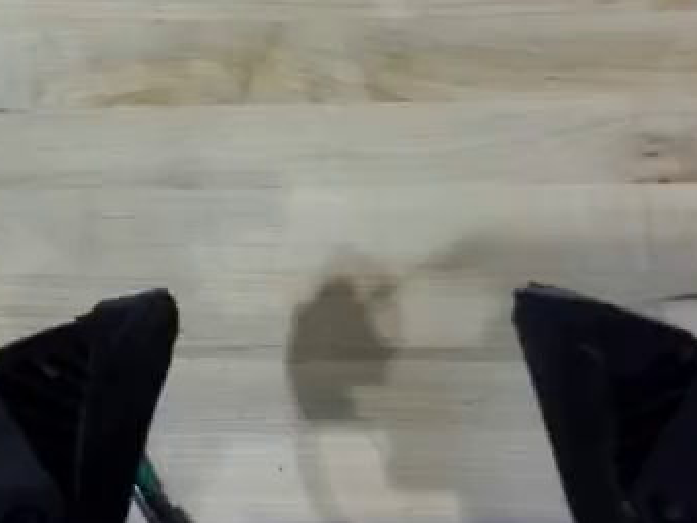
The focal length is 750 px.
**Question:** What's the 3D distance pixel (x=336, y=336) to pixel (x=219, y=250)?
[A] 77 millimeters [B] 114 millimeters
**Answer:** A

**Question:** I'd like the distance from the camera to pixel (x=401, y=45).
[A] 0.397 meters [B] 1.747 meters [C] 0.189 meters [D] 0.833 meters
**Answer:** A

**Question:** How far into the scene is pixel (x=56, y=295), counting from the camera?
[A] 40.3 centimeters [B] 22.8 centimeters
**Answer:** A

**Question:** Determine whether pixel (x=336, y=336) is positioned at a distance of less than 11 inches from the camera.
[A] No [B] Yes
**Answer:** A

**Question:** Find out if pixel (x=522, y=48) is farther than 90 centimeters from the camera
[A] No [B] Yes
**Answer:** A

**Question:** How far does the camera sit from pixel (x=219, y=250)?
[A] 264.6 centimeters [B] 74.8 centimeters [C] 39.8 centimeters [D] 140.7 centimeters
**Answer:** C

